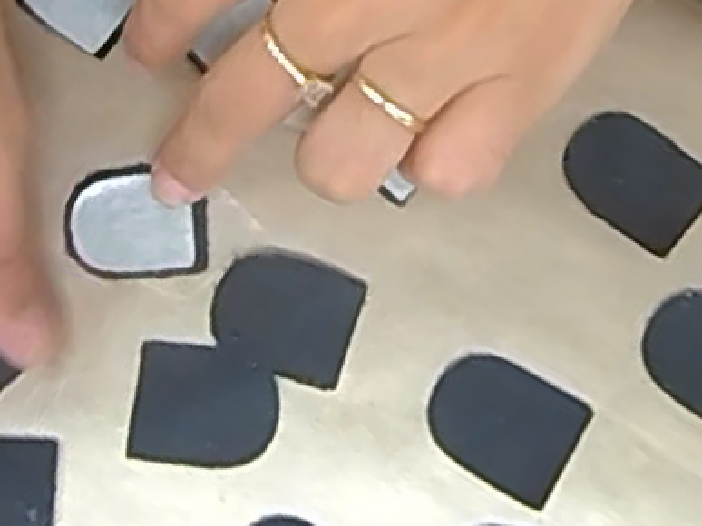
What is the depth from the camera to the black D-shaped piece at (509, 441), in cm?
26.2
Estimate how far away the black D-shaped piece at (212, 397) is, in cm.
26.5
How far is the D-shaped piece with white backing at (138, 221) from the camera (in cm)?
27.5
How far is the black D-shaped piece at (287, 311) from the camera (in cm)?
26.9
